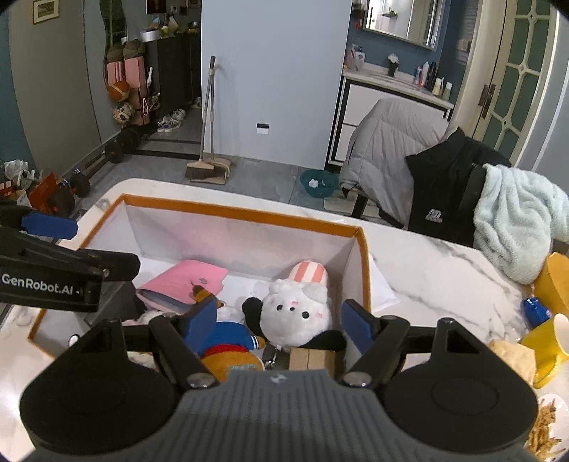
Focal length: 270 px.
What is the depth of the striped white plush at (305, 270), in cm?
31.6
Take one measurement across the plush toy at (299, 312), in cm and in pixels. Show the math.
Real size ≈ 8.7 cm
Edge pixels: (248, 326), (329, 304)
Size in the image = sqrt((329 - 248)^2 + (326 - 304)^2) = 84 px
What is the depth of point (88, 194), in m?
1.60
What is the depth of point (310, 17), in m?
1.13
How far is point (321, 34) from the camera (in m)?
1.20
